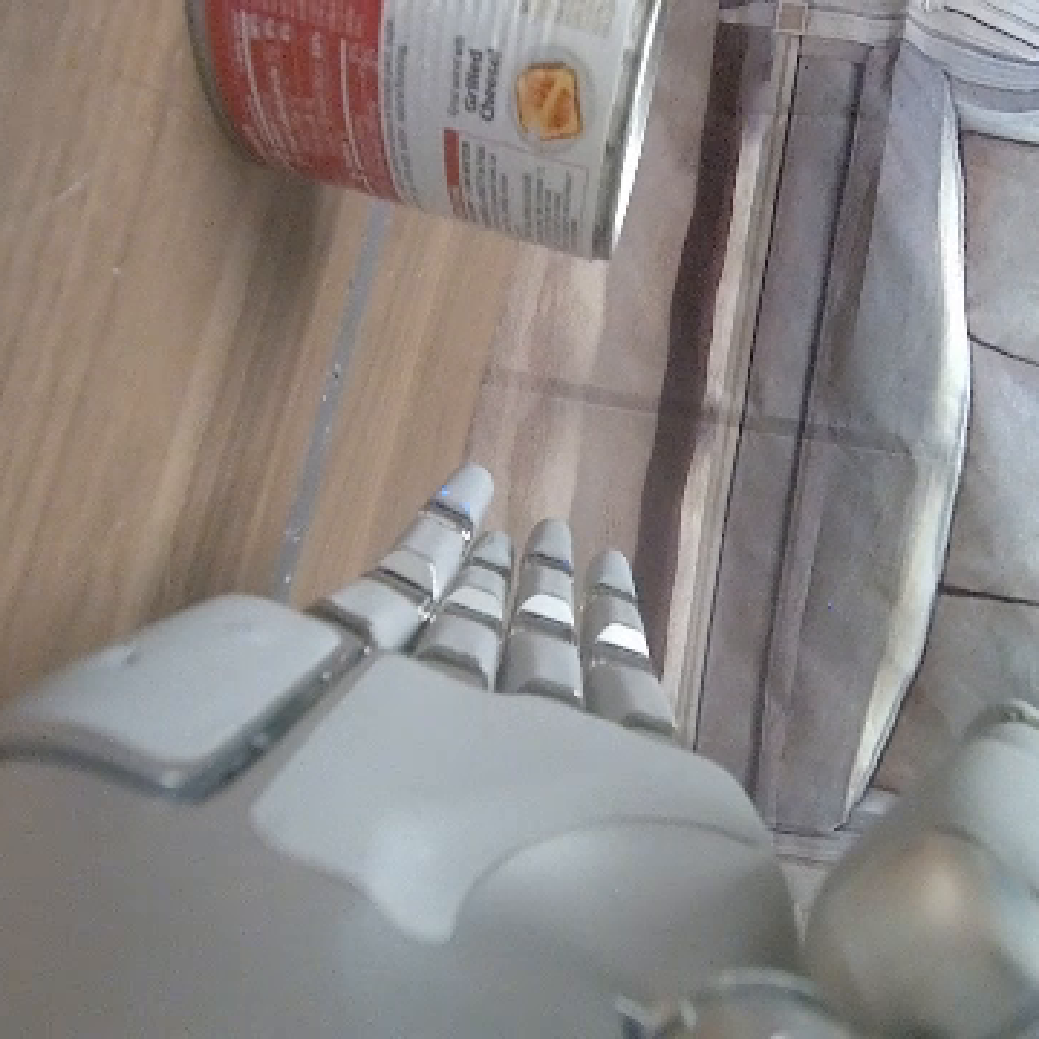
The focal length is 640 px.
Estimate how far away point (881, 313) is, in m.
0.499
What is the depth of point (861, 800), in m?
0.510
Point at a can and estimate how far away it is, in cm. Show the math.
Location: (460, 105)
Edges: (226, 128), (642, 128)
Apparent size = 642 - 226 = 416 px
True size ≈ 10.4 cm
Depth = focal length * true size / apparent size = 640 * 10.4 / 416 = 16.0 cm
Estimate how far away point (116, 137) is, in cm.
13.2
